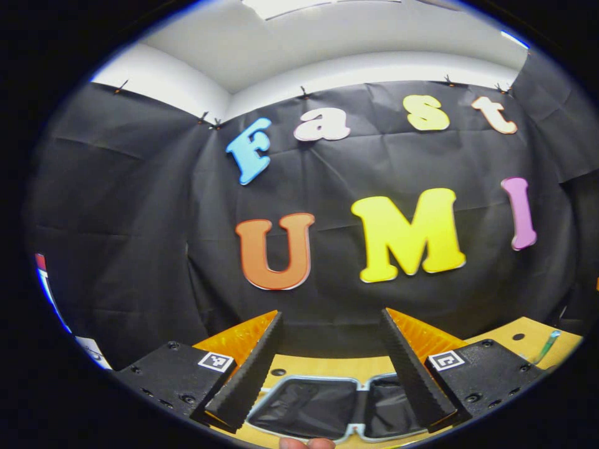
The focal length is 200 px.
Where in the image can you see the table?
[516,340]

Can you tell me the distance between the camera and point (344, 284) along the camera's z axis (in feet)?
1.720

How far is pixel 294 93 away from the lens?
80.6 centimetres

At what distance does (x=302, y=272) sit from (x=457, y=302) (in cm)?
48.3

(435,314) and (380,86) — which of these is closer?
(435,314)

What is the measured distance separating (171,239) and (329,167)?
0.676 m

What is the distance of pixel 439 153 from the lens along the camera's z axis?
490 mm

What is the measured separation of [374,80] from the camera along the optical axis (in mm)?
655

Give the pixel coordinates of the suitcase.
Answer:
[331,415]

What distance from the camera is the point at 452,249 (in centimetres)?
43.0

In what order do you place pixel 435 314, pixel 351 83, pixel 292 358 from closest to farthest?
1. pixel 435 314
2. pixel 292 358
3. pixel 351 83

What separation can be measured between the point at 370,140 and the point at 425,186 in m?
0.252

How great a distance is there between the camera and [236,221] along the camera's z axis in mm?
688

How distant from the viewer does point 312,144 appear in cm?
65.0

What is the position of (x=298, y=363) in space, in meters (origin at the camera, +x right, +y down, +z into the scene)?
(-0.031, 0.506, 0.490)

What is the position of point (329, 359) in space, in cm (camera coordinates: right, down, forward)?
(7.0, 49.8, 49.8)

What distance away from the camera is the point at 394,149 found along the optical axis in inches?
21.46

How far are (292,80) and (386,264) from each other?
4.966ft

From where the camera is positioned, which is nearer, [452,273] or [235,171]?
[452,273]
